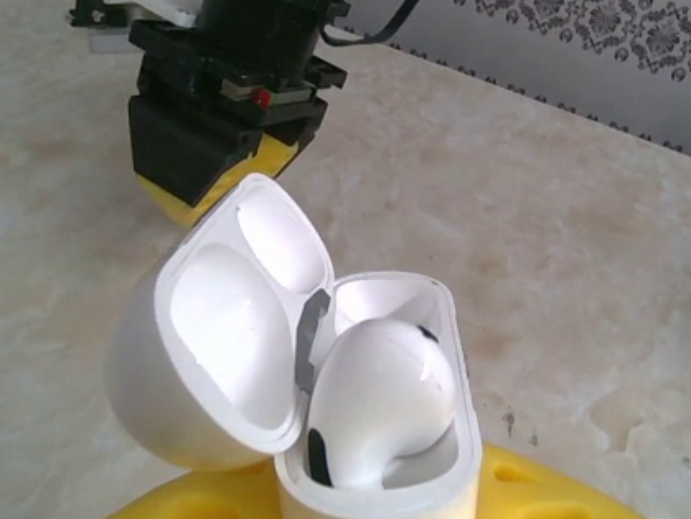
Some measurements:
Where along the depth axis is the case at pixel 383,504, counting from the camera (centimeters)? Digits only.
6.0
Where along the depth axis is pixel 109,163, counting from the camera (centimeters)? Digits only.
45.8
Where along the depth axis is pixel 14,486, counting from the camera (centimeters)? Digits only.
28.7
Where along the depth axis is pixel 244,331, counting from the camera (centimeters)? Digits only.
7.1
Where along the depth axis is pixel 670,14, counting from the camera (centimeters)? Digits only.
60.2
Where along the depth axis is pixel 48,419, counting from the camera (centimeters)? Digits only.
31.2
